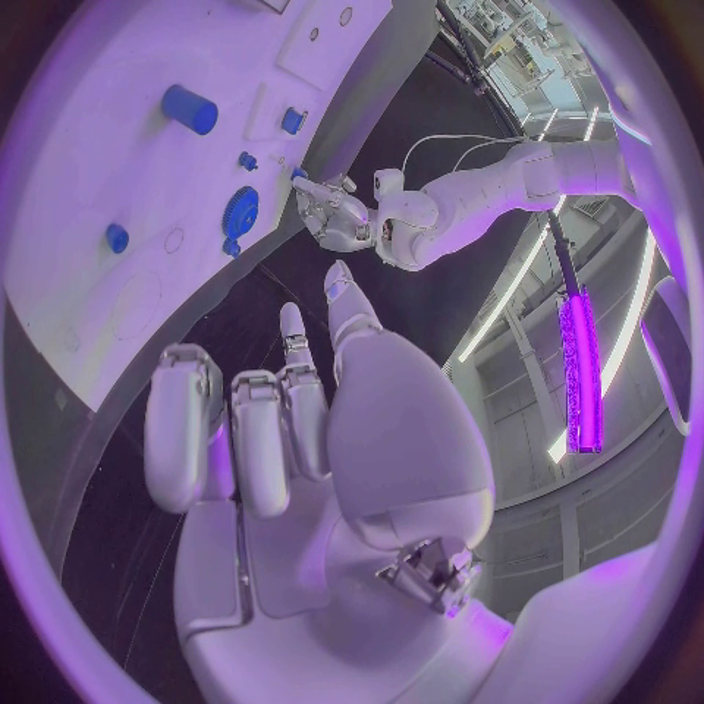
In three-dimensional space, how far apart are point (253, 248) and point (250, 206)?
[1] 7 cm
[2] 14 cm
2
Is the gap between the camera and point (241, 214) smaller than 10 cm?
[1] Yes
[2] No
2
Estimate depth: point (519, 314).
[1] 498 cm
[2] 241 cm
2
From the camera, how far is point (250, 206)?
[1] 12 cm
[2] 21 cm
2
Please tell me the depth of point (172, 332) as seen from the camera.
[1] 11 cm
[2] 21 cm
2
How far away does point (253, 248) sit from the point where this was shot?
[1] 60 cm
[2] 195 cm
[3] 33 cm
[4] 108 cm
3
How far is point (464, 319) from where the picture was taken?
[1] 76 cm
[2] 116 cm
2
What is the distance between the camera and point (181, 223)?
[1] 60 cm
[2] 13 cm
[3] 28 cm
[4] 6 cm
2
